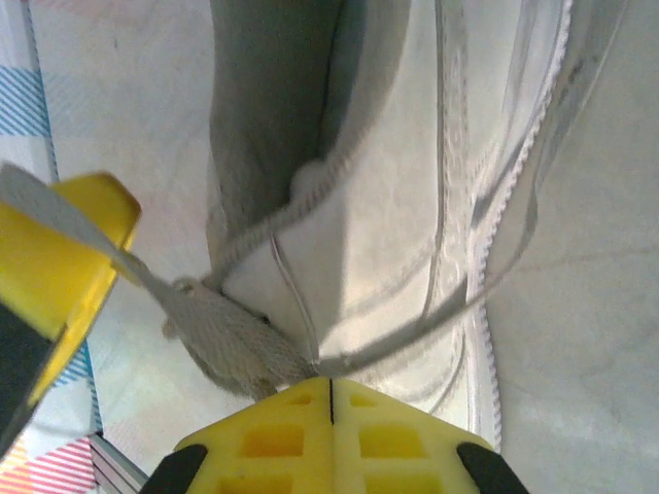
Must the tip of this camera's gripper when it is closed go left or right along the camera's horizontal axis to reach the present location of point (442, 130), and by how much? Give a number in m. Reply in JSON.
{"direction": "right", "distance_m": 0.023}

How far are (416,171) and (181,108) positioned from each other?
10.11 inches

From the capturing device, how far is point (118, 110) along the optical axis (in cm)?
36.3

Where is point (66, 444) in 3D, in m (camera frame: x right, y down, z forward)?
(-0.372, 0.282, 0.578)

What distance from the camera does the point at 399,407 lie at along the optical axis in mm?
76

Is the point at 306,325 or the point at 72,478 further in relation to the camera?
the point at 72,478

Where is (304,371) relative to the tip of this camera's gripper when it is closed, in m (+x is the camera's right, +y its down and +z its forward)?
(-0.006, -0.007, 0.001)

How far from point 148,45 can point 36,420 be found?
20.82 inches

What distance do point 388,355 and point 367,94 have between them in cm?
6.3

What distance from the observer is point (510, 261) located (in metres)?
0.155

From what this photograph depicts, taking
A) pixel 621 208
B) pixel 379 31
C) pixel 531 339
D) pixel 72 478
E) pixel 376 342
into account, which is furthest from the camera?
pixel 72 478

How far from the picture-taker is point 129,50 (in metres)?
0.332

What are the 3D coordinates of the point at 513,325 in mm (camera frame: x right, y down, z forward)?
(74, 30, 158)

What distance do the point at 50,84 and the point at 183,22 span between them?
0.994 ft

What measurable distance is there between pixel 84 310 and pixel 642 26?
175mm

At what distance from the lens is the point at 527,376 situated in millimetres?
157

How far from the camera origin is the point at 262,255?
0.086m

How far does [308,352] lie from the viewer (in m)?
0.092

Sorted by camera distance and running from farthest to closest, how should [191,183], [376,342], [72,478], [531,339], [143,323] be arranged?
[72,478]
[143,323]
[191,183]
[531,339]
[376,342]

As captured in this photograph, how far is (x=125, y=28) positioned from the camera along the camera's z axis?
0.332 m

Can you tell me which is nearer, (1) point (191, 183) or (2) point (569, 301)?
(2) point (569, 301)

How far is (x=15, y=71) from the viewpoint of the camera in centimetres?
52.6

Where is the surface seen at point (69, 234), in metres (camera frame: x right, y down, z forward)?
(-0.060, -0.003, 0.095)

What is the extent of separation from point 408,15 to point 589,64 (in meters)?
0.092

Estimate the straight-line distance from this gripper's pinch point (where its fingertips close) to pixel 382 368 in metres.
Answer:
0.017

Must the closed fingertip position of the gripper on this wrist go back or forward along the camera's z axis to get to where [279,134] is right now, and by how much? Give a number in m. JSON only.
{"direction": "forward", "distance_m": 0.035}

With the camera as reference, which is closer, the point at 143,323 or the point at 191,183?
the point at 191,183
